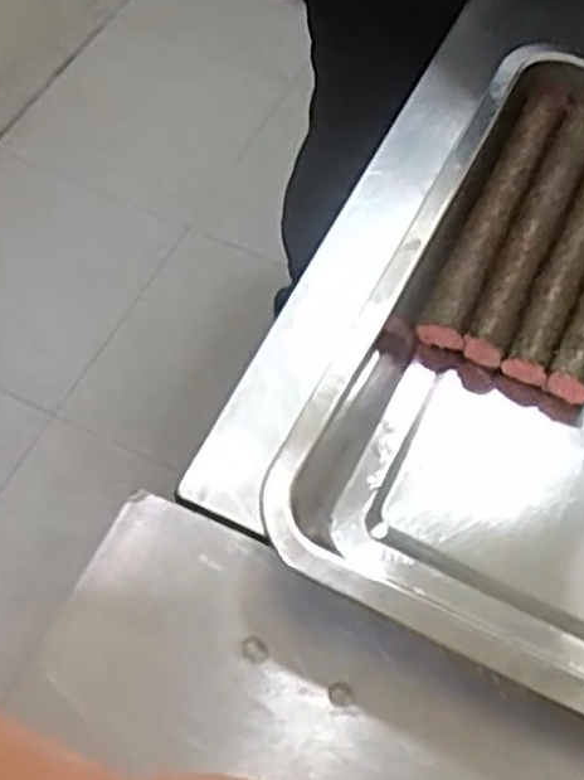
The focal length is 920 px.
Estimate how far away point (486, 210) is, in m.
0.550
